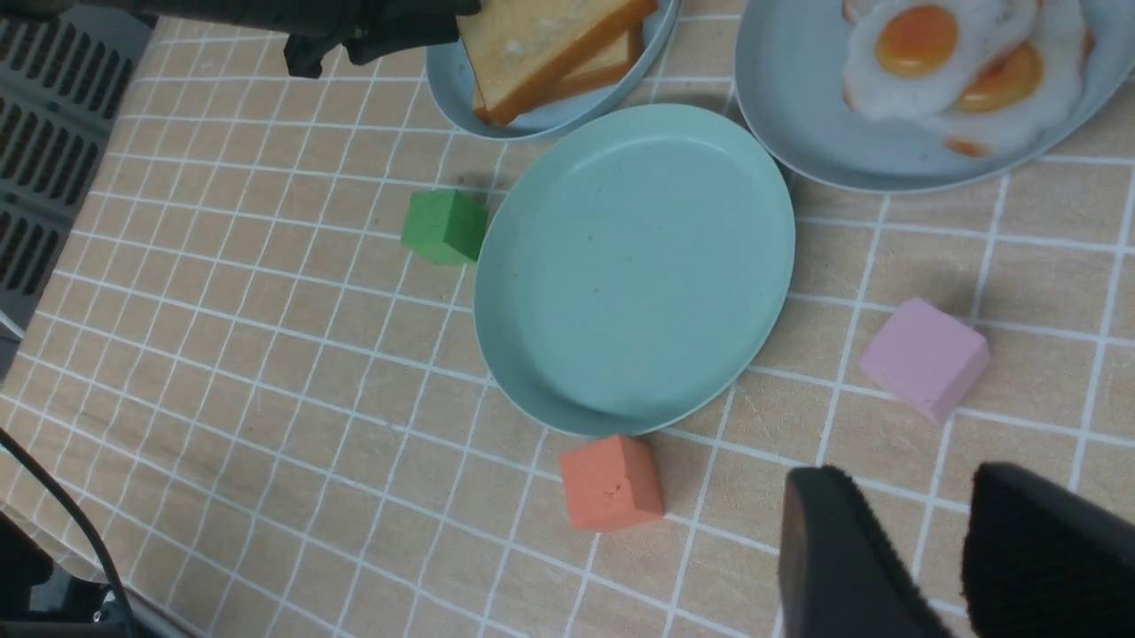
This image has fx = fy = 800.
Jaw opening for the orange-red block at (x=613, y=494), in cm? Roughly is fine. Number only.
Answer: 4
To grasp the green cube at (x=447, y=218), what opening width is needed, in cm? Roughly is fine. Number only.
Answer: 5
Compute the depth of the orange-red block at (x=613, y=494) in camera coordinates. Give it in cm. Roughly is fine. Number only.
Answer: 37
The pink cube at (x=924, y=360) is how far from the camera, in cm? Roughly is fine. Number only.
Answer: 32
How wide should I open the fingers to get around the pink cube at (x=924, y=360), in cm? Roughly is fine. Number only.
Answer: 4
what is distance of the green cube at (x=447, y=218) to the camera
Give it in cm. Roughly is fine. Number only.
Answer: 47
